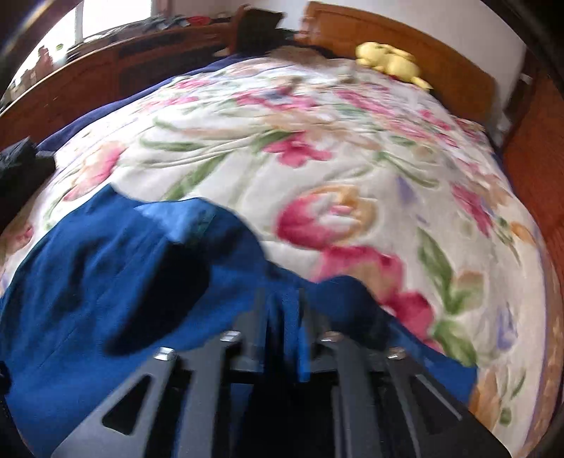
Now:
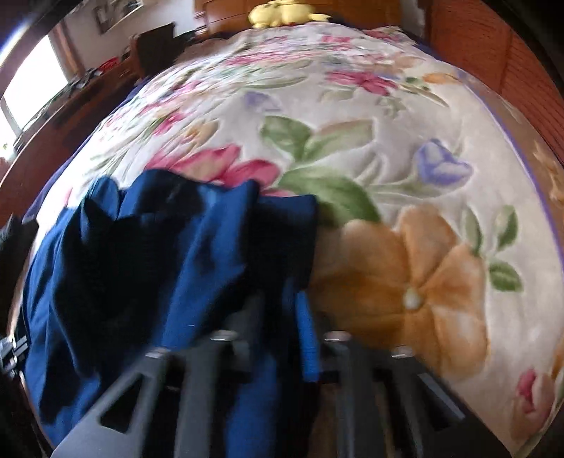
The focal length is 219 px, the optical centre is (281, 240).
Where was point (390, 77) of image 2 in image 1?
[488, 210]
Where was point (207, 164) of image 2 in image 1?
[376, 274]
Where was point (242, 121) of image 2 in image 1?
[399, 221]
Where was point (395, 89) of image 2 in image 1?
[492, 230]
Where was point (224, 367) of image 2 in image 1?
on the gripper
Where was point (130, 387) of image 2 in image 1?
on the gripper
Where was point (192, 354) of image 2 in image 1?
on the gripper
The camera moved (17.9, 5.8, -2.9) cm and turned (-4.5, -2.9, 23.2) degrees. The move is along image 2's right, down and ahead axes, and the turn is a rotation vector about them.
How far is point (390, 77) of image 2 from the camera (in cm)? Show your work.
In image 1: (488, 210)
Lens distortion: too large to triangulate
Depth ≈ 28.8 cm
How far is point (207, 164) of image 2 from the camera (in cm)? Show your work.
In image 1: (376, 274)
Lens distortion: too large to triangulate
Depth ≈ 21.0 cm
